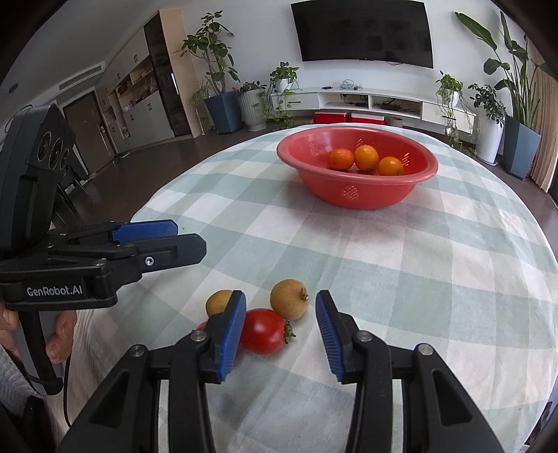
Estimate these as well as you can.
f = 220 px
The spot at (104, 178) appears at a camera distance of 284.7 cm.
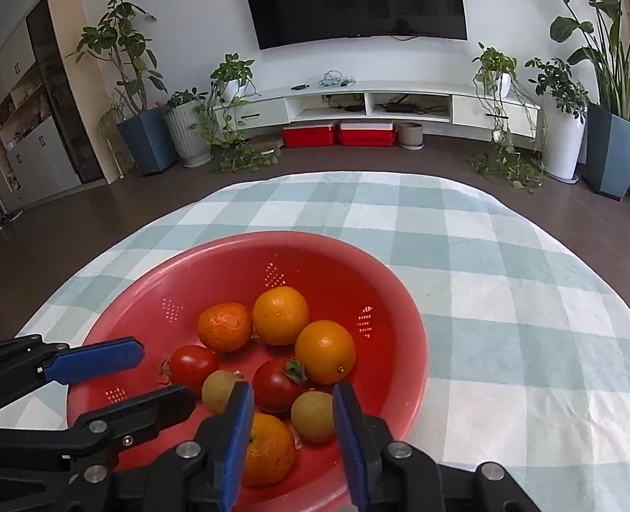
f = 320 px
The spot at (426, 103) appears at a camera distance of 179.6 cm.
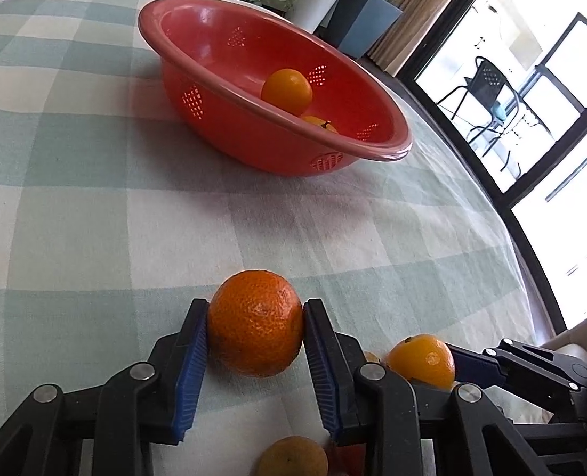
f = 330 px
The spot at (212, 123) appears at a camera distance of 15.6 cm.
